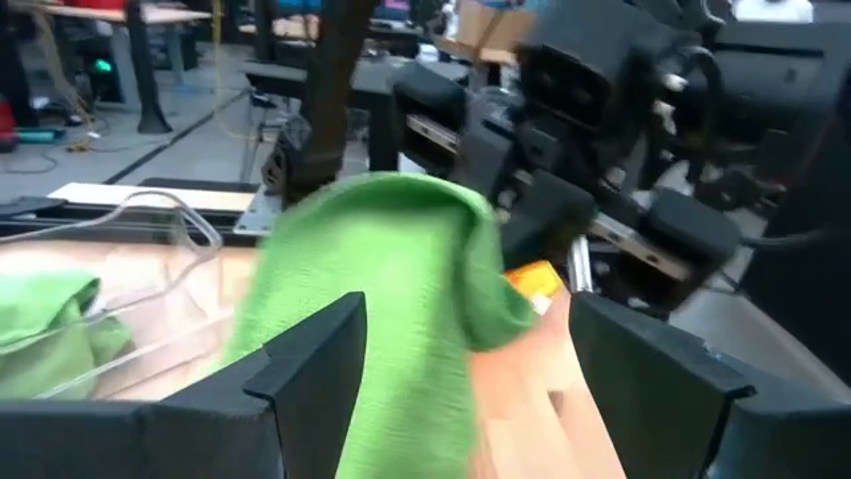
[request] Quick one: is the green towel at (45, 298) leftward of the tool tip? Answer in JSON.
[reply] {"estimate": true}
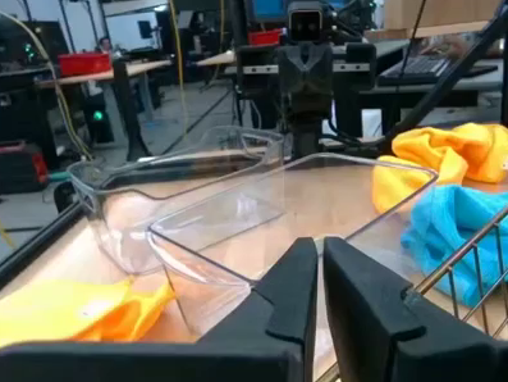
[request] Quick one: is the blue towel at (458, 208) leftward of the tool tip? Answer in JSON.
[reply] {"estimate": false}
